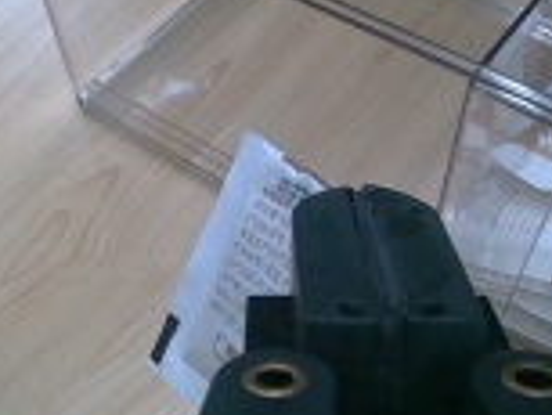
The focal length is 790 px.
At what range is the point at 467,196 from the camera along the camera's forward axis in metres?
0.227

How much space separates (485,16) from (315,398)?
1.012 ft

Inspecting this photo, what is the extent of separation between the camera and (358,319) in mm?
81

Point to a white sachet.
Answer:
(236, 250)

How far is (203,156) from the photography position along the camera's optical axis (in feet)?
0.939

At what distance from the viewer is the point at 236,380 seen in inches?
2.86

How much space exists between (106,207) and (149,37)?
0.072 metres

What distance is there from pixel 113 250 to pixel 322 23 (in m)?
0.125

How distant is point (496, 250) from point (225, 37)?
100mm

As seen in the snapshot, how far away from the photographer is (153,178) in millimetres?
298

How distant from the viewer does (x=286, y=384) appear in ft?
0.243

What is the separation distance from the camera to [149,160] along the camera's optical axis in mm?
303

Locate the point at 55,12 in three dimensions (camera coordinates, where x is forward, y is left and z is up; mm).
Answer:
(275, 77, 68)

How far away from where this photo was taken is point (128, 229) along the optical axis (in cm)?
28.5

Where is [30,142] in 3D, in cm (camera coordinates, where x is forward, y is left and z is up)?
(30.9, 9.7, 2.6)
